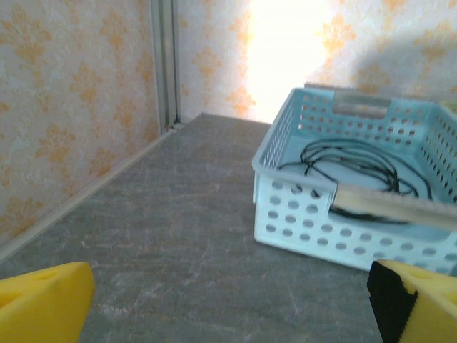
Should you shift left or right to be lined up with the blue basket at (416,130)?
I'd say right.
Distance of the blue basket from the lens?
The camera is 413 millimetres from the blue basket.
